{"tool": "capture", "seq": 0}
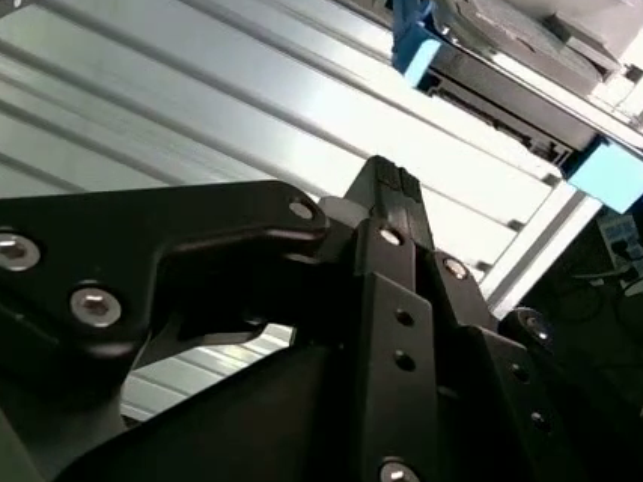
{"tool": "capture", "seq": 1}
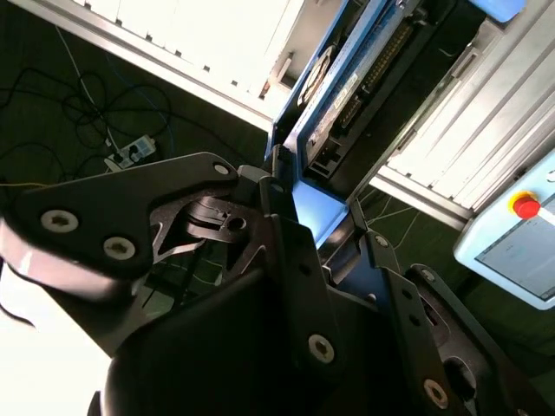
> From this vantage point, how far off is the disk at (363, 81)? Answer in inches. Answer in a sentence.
From the viewpoint of this photo, the disk at (363, 81) is 4.8 inches away.
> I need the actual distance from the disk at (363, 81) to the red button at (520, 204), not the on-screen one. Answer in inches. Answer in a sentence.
The segment joining the disk at (363, 81) and the red button at (520, 204) has a length of 17.7 inches.
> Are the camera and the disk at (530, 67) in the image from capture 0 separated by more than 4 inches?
Yes.
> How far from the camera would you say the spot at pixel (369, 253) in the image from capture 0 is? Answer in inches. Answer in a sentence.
The range from the camera to the spot at pixel (369, 253) in the image from capture 0 is 4.4 inches.
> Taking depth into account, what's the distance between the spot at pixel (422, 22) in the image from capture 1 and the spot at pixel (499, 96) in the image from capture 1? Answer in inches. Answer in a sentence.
A straight line from the spot at pixel (422, 22) in the image from capture 1 to the spot at pixel (499, 96) in the image from capture 1 would be 16.2 inches long.
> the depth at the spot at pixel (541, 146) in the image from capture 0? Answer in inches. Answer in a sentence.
Seen from the camera, the spot at pixel (541, 146) in the image from capture 0 lies at a depth of 8.2 inches.
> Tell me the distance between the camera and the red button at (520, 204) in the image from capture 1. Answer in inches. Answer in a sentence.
From the lens, the red button at (520, 204) in the image from capture 1 is about 18.0 inches away.
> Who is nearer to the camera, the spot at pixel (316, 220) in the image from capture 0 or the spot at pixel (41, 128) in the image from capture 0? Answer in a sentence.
When the spot at pixel (316, 220) in the image from capture 0 and the spot at pixel (41, 128) in the image from capture 0 are compared by distance to the camera, the closer is the spot at pixel (316, 220) in the image from capture 0.
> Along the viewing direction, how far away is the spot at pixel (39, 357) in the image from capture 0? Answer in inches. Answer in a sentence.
The spot at pixel (39, 357) in the image from capture 0 appears at a camera distance of 2.7 inches.
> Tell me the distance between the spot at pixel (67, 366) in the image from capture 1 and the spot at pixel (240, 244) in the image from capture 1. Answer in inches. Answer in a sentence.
As the crow flies, the spot at pixel (67, 366) in the image from capture 1 to the spot at pixel (240, 244) in the image from capture 1 is 2.3 inches.
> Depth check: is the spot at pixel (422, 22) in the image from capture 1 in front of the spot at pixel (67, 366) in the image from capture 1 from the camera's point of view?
No.
